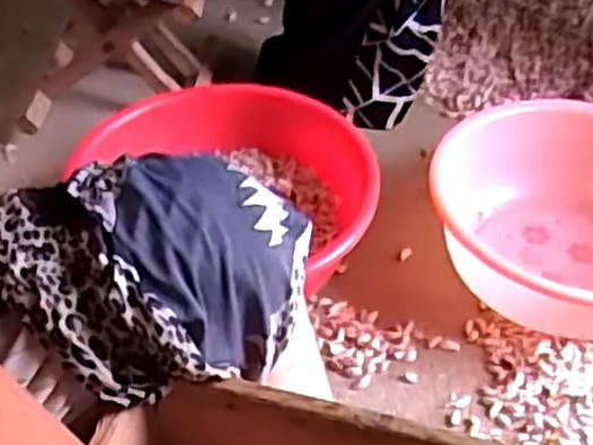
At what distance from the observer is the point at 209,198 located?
1.397 ft

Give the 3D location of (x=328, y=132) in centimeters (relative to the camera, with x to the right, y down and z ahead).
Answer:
(4.0, -11.2, 109.0)

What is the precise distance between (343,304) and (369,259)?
99 mm

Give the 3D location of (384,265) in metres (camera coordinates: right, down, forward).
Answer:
(0.114, 0.059, 1.085)

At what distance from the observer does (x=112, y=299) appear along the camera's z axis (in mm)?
386

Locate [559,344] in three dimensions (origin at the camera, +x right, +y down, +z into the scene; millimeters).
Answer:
(305, 144, 966)

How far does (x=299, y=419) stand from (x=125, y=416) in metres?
0.090

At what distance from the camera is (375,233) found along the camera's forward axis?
44.41 inches

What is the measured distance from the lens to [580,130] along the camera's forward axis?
110.5 cm

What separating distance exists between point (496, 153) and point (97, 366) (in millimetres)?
848

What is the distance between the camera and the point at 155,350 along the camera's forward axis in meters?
0.397

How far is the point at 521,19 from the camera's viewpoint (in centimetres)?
146.2

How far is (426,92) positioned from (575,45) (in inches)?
10.51

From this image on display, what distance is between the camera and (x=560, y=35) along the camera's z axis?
1.424 meters

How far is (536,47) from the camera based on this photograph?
1.424 m

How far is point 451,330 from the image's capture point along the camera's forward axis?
40.13 inches

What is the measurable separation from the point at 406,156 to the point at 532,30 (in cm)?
34.0

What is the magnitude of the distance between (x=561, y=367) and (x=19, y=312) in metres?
0.719
